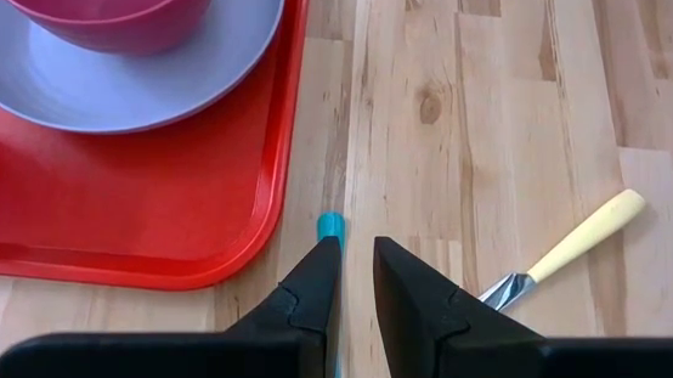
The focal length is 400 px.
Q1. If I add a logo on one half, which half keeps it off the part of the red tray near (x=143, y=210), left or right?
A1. right

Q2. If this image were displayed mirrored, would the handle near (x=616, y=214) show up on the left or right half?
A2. left

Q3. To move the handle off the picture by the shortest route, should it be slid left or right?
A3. right

